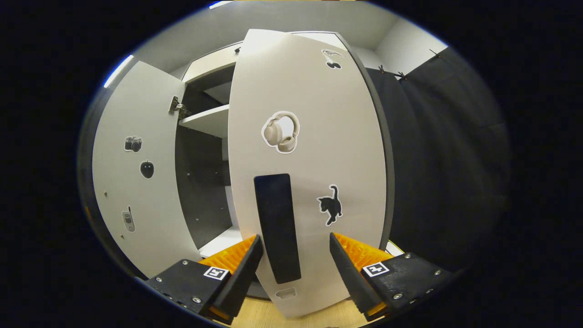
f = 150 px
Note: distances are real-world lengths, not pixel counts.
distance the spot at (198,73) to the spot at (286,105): 0.40 m
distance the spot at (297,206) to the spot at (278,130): 0.10 m
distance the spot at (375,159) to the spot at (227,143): 0.58 m
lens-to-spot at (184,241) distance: 0.26 m
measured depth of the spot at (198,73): 0.29 m
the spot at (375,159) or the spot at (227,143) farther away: the spot at (227,143)
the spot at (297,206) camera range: 0.16 m
